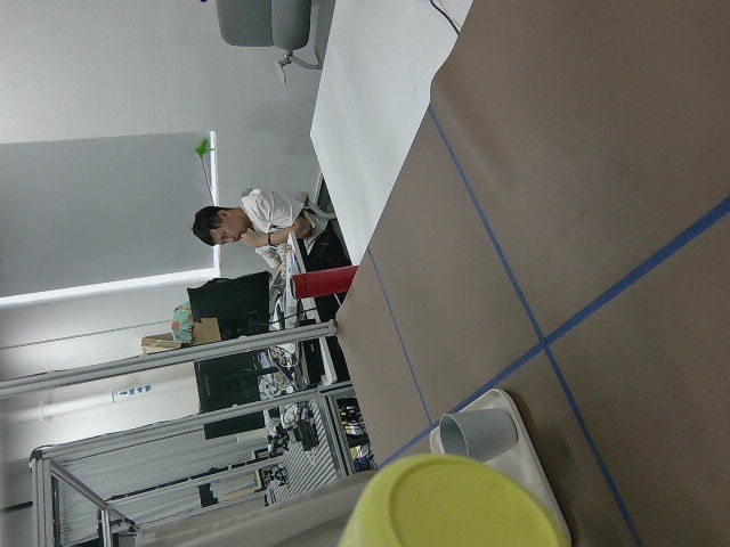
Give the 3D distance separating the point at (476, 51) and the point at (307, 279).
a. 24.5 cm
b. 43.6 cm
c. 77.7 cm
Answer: c.
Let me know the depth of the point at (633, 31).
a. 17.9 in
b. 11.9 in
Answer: a.
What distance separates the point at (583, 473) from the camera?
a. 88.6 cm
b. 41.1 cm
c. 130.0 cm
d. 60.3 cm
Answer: d.
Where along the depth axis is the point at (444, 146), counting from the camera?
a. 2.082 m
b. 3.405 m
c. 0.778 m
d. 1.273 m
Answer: c.
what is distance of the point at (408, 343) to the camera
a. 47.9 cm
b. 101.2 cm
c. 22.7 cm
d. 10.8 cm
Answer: b.
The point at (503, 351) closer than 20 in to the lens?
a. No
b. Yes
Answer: a.
